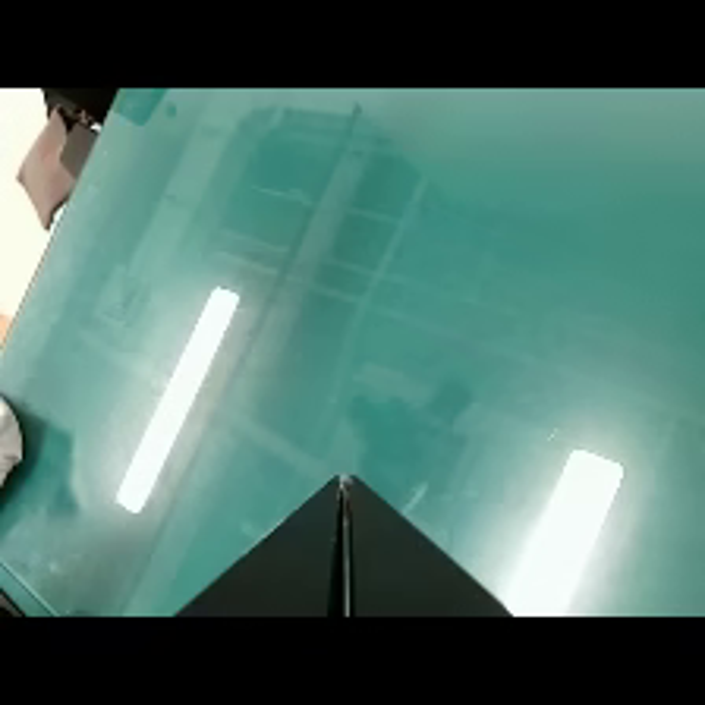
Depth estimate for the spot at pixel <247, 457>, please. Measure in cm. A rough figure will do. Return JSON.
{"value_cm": 59}
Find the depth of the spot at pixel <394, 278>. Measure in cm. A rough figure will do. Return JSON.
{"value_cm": 56}
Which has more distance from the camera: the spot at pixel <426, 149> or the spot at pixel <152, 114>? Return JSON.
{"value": "spot at pixel <152, 114>"}
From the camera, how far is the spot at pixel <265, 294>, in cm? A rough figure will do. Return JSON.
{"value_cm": 63}
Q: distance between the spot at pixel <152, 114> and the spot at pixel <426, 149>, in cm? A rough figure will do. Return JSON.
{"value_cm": 38}
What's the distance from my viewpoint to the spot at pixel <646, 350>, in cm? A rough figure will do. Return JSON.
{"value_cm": 43}
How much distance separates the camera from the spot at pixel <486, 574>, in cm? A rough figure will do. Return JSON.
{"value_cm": 45}
